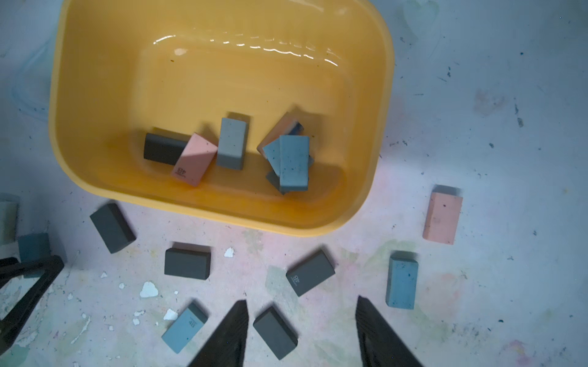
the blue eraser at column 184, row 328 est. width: 24 millimeters
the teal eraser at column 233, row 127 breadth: 26 millimeters
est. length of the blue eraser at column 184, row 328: 47 millimeters
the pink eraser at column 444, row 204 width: 28 millimeters
